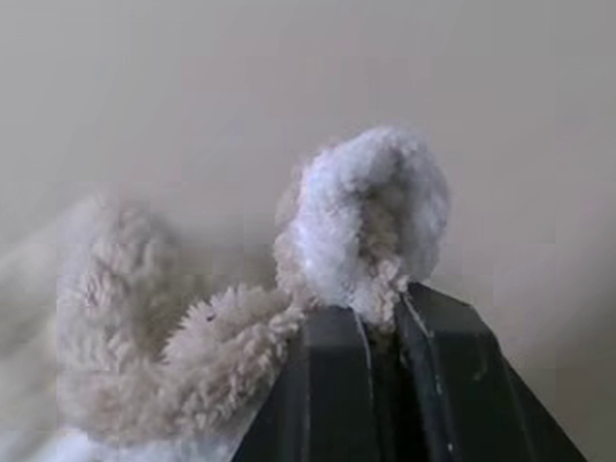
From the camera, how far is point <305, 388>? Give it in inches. 2.8 in.
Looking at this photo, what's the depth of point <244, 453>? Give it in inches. Point <244, 453> sits about 2.7 in away.
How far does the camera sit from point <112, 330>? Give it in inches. Close to 4.0 in.
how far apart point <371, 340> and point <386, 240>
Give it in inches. I'd say 0.6 in.
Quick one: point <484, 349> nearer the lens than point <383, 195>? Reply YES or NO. YES
